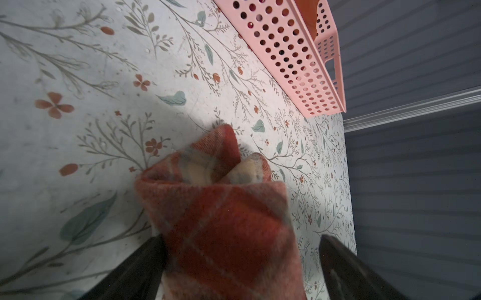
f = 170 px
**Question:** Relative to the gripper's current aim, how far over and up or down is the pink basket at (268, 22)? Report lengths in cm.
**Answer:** 3.8 centimeters to the right and 12.9 centimeters up in the gripper's own frame.

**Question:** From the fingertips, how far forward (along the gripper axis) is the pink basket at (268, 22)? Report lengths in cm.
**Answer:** Roughly 21.1 centimeters ahead of the tips.

